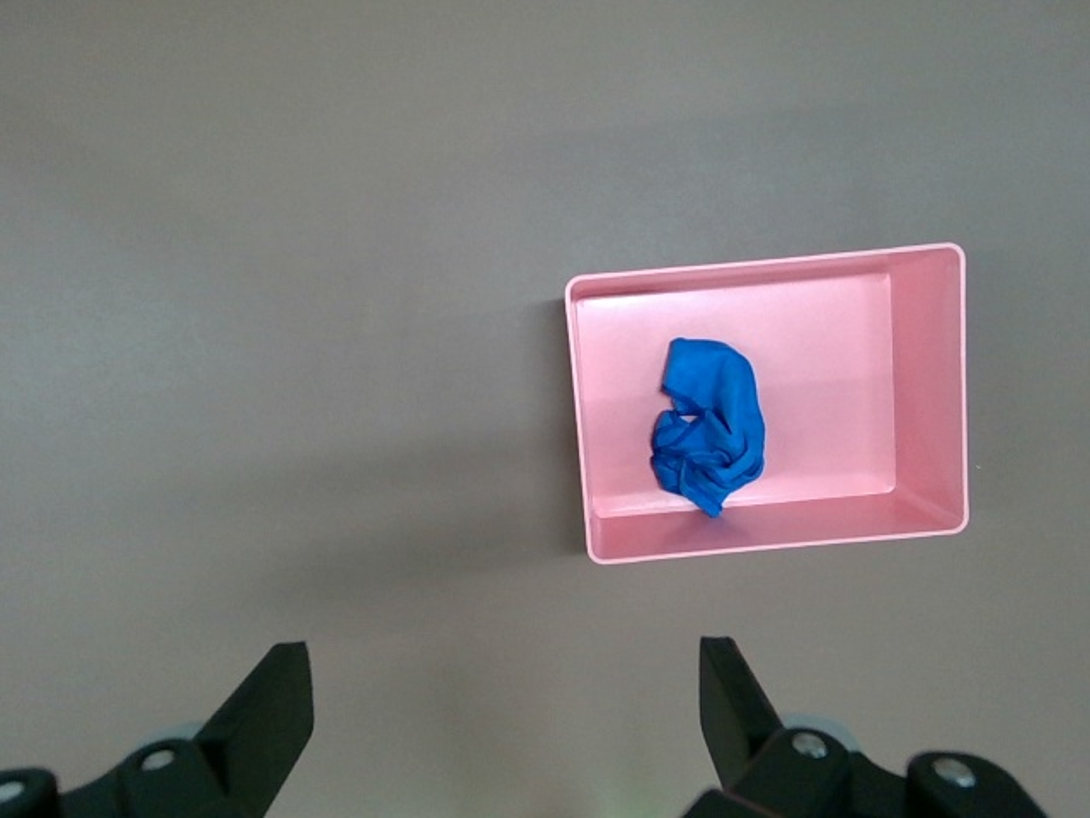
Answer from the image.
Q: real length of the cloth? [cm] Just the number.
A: 15.8
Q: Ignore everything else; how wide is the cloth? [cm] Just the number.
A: 9.9
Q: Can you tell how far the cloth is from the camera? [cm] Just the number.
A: 62.4
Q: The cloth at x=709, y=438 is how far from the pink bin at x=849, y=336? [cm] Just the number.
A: 16.6
